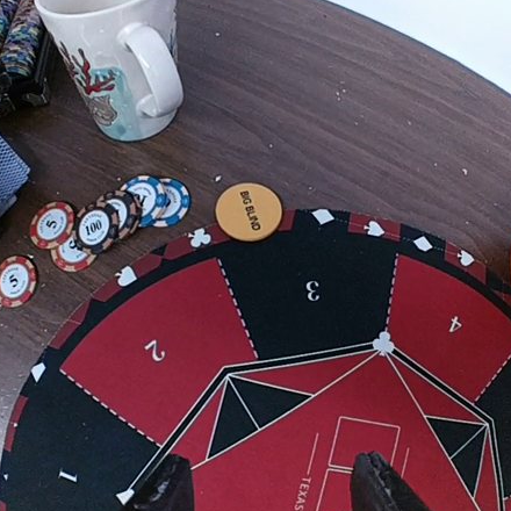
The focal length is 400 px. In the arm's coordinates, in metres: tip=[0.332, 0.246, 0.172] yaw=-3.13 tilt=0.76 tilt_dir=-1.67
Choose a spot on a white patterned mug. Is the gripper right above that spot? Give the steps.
White patterned mug: at (113, 33)
Spot straight below the gripper: (248, 429)
Gap right in the image ~ -0.085 m
Gap up in the image ~ 0.211 m
Image right, in the arm's axes = (cos(yaw), sin(yaw)) = (cos(-3.13), sin(-3.13)) = (-1.000, -0.012)
Image up, in the arm's axes = (-sin(yaw), cos(yaw)) = (0.012, -1.000)
Move = gap right * image right + gap up * image up = -0.085 * (-1.000, -0.012) + 0.211 * (0.012, -1.000) = (0.088, -0.210) m
Goal = tip + move = (0.332, 0.246) + (0.088, -0.210) = (0.420, 0.036) m
Distance to move = sqrt(0.088**2 + (-0.210)**2) = 0.228 m
Lined up (within 0.02 m)? 0.228 >= 0.02, so no
